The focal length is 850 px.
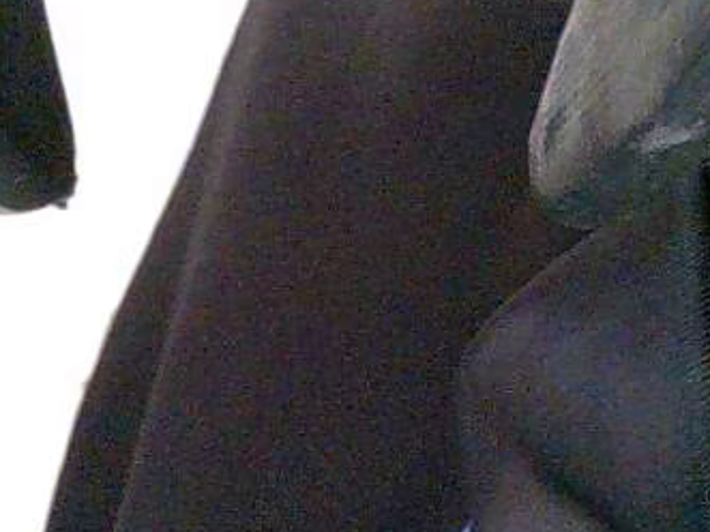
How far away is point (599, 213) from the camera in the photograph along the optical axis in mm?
96

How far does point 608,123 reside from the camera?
0.087m

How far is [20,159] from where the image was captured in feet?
0.260

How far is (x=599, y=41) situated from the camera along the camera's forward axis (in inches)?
3.45

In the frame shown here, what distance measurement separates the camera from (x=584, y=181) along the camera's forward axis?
0.310ft

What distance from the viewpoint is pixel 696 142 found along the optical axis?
0.079m

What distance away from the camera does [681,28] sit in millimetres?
73
